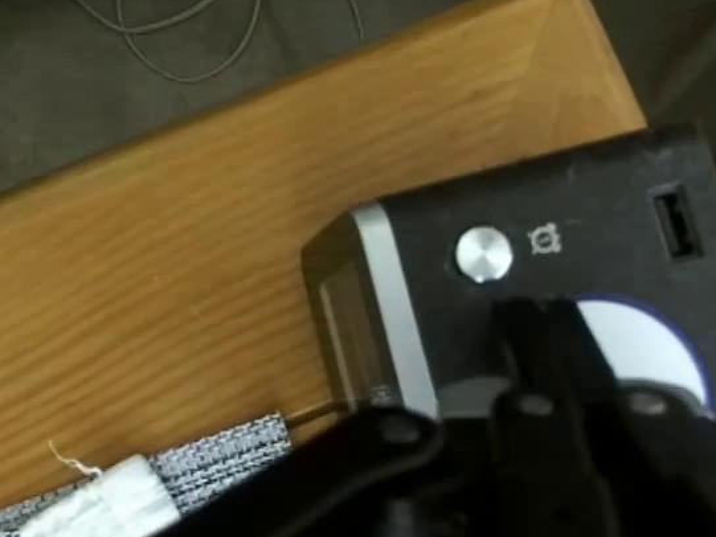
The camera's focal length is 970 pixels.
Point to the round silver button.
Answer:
(485, 255)
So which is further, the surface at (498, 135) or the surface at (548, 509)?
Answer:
the surface at (498, 135)
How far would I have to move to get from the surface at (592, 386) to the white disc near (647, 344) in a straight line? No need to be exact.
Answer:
about 46 millimeters
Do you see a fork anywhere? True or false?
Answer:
false
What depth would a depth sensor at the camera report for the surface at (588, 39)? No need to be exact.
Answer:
about 253 millimeters
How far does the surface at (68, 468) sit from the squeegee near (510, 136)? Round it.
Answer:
not in the image
